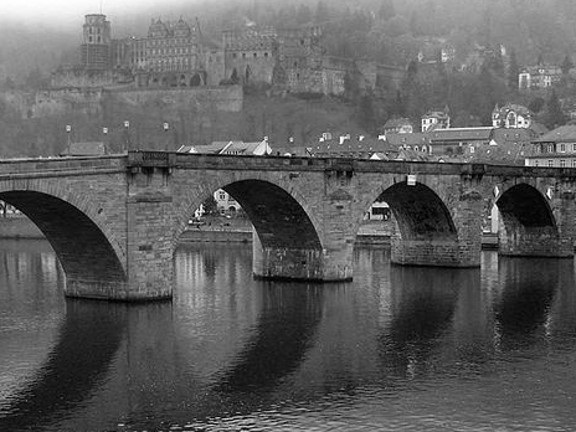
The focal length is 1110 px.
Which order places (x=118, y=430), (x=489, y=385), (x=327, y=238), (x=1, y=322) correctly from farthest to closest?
(x=327, y=238), (x=1, y=322), (x=489, y=385), (x=118, y=430)

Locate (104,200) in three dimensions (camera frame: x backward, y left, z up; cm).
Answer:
(-4272, 707, 61)

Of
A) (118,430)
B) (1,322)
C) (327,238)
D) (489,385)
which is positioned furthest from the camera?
(327,238)

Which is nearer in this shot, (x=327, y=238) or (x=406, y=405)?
(x=406, y=405)

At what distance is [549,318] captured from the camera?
4473 centimetres

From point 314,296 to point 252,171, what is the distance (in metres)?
6.31

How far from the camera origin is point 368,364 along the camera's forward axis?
33.9 m

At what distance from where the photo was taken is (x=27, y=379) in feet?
100

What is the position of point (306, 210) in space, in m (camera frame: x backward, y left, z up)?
(-53.15, -0.85, 0.26)

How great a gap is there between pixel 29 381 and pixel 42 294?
21125mm

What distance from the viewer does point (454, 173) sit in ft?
209

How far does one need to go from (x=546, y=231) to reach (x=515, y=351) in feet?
129

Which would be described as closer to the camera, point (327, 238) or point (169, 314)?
point (169, 314)

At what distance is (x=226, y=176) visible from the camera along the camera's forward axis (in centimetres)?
4812

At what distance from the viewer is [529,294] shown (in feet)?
175

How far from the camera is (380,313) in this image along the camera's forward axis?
45.5m

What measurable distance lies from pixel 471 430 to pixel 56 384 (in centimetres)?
1151

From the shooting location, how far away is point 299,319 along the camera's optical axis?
43.2 meters

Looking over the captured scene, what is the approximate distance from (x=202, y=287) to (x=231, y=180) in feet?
28.5

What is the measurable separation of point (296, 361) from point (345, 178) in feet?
72.5

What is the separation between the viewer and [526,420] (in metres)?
26.3

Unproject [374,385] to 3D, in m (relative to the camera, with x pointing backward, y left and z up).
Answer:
(-30.55, -2.36, -4.64)
